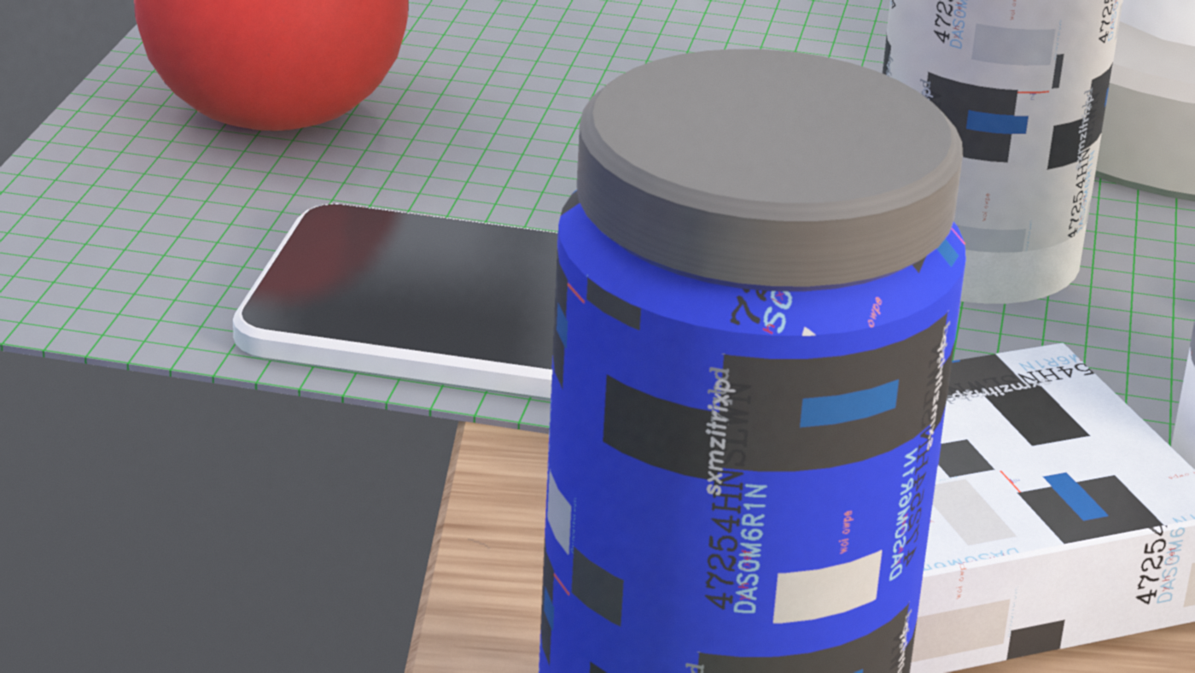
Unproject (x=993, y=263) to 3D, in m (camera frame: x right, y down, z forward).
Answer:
(0.101, -0.019, 0.652)

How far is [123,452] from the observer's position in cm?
198.0

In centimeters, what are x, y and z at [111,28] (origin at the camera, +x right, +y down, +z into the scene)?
(-51.0, -32.3, 268.3)

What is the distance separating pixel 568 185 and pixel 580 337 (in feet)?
1.000

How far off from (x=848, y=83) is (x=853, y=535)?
74 millimetres

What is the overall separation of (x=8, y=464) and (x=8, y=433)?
0.146 ft

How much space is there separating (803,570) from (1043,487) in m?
0.141

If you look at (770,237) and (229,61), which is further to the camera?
(229,61)

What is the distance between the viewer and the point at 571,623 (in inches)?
16.91

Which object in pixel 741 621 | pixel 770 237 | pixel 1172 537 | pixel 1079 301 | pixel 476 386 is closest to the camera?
pixel 770 237

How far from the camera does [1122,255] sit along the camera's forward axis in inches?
26.97

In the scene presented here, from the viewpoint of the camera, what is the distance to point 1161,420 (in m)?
0.612

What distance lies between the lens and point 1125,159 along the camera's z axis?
714 millimetres

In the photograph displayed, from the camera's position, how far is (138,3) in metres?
0.703

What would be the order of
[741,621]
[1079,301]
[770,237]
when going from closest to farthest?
1. [770,237]
2. [741,621]
3. [1079,301]

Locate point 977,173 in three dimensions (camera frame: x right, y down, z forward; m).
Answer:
(0.095, -0.041, 0.640)

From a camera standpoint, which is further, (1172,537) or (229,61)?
(229,61)

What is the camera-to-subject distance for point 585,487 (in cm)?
41.4

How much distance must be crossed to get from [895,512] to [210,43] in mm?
332

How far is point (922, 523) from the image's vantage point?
1.389 ft

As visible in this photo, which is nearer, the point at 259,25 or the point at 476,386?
the point at 476,386

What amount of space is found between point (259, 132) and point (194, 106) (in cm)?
2.2

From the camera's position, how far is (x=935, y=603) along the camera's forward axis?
510 mm
